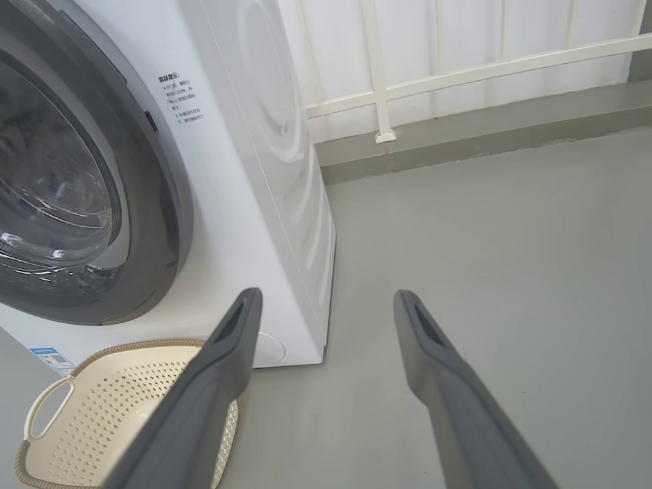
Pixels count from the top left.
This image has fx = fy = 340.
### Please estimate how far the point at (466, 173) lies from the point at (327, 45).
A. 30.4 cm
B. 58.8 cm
B. 58.8 cm

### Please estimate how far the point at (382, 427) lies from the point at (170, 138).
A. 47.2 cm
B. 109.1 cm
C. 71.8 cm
A. 47.2 cm

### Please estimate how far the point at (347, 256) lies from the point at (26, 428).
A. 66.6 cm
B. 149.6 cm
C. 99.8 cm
A. 66.6 cm

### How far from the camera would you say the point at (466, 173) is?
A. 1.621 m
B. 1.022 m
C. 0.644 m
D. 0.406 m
B. 1.022 m

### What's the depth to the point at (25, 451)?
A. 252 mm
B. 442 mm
B. 442 mm

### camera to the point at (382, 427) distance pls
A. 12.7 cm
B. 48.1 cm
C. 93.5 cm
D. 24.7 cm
B. 48.1 cm

